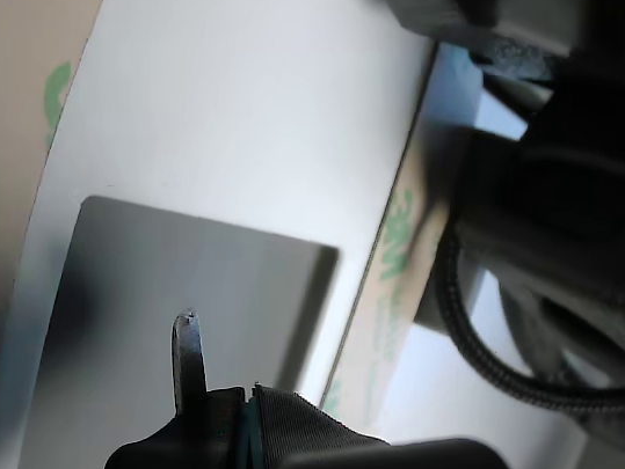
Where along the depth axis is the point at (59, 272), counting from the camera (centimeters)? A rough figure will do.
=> 12
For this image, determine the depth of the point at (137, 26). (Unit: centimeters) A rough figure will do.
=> 12
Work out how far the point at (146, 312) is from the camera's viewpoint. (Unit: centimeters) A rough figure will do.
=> 14
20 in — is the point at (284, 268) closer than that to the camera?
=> Yes.
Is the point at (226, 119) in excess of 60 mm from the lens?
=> Yes.
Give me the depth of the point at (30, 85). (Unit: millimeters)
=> 106
